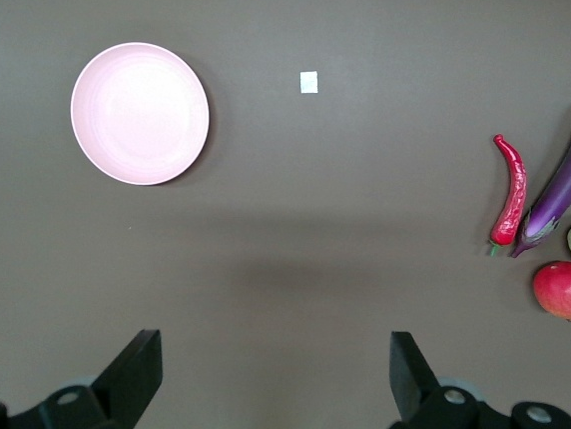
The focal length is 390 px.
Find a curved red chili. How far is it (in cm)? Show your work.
Location: (516, 194)
Opposite edges: (507, 244), (510, 144)
Apparent size = √((510 - 507)² + (244 - 144)²) = 100 px
Physical size ≈ 14.3 cm
Distance from the camera = focal length · physical size / apparent size = 390 · 14.3 / 100 = 55.8 cm
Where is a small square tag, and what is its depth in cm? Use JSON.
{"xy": [308, 82], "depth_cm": 55.7}
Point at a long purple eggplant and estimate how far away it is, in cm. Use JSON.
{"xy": [570, 174], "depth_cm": 53.0}
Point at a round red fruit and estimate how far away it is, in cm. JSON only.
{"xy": [567, 290], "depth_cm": 52.8}
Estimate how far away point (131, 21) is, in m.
0.553
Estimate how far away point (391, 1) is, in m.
0.539
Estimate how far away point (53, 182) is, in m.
0.589
